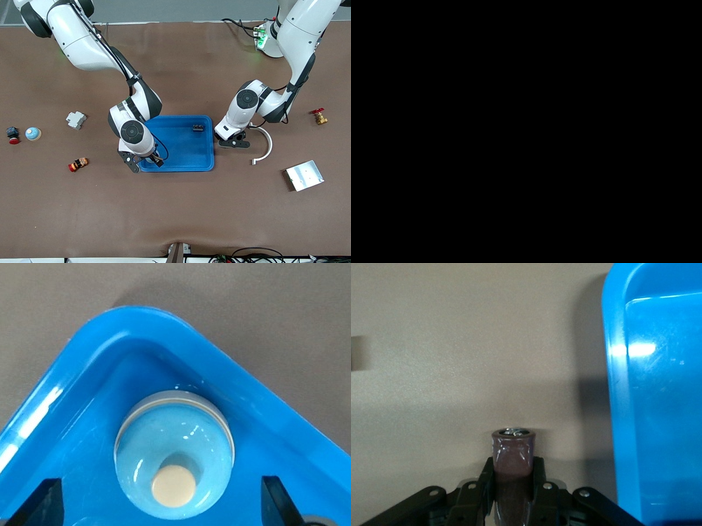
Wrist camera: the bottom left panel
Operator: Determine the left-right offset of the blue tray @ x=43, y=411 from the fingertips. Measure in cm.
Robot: Left: 5.2 cm
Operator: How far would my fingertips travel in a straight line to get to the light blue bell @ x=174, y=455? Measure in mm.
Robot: 20 mm
